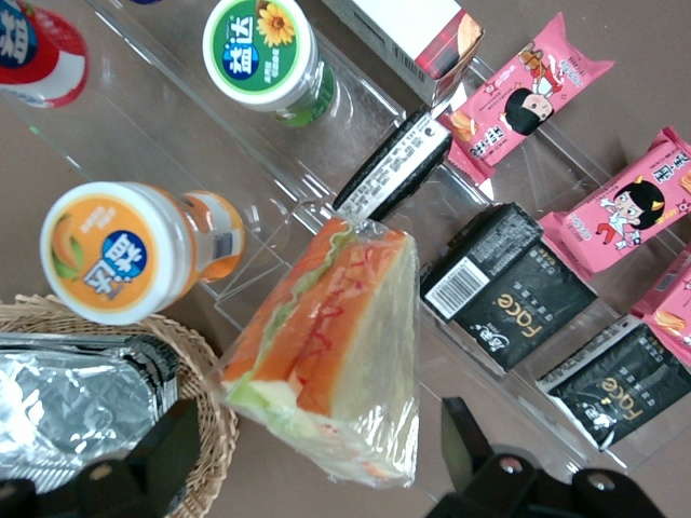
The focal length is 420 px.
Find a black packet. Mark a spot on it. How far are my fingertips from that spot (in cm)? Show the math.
Where the fingertips would meet: pixel (323, 402), depth ≈ 15.5 cm
Black packet: pixel (624, 385), depth ≈ 25.1 cm
Forward = object depth - fingertip depth = 25.1 - 15.5 = 9.6 cm
Right of the fingertips ≈ 17.7 cm
Down from the fingertips ≈ 2.4 cm
Distance = √(forward² + right² + down²) = √(9.6² + 17.7² + 2.4²) = 20.3 cm
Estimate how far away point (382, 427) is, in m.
0.16
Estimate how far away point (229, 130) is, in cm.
36.8
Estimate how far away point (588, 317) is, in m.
0.36
